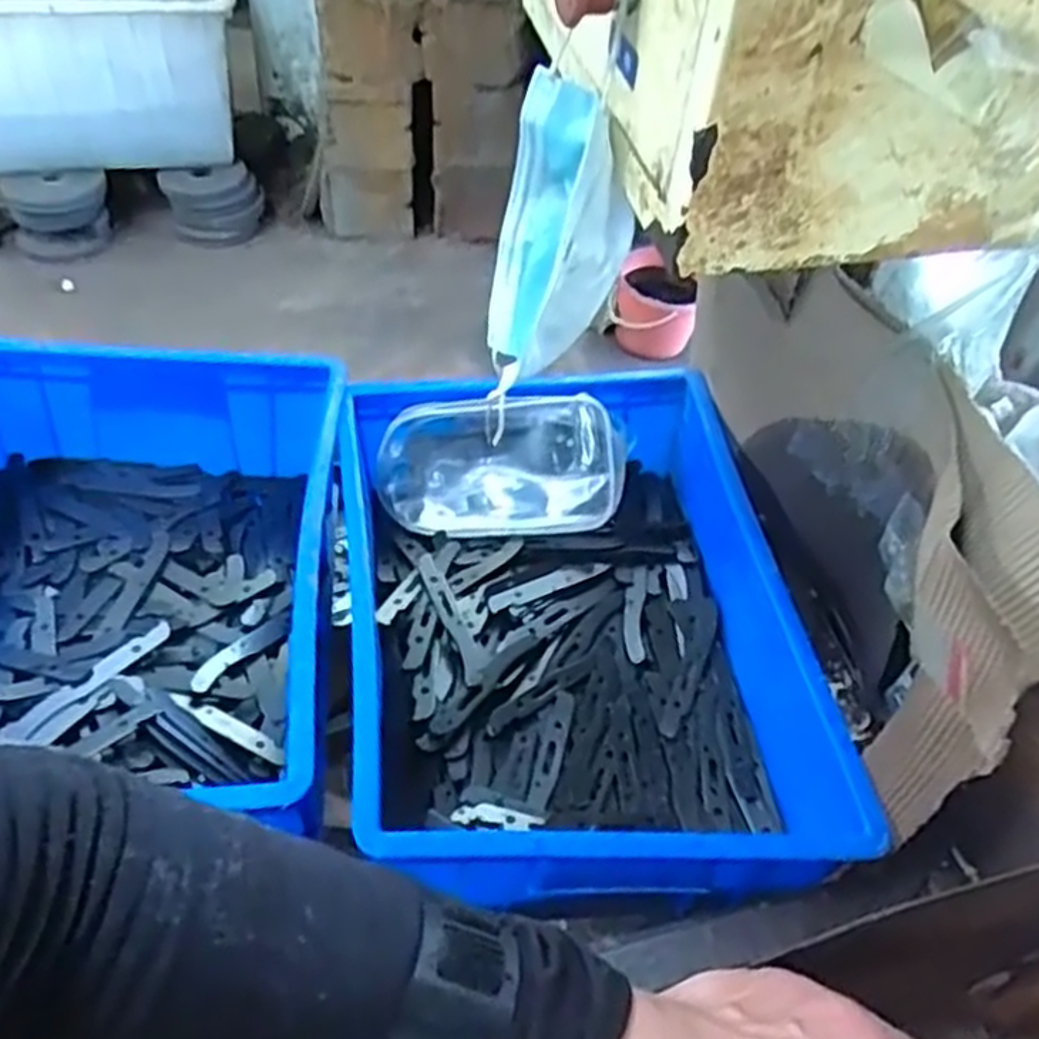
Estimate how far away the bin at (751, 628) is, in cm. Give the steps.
Opposite edges: (353, 814), (888, 818)
Actual size ≈ 38.4 cm
Size in the image = √((888 - 353)² + (818 - 814)²) = 535 px
Focal length ≈ 920 px
Distance from the camera = focal length × actual size / size in the image = 920 × 38.4 / 535 = 66.0 cm
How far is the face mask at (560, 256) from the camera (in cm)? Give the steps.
Opposite edges: (553, 68), (496, 407)
Actual size ≈ 18.8 cm
Size in the image = √((553 - 496)² + (407 - 68)²) = 344 px
Distance from the camera = focal length × actual size / size in the image = 920 × 18.8 / 344 = 50.3 cm
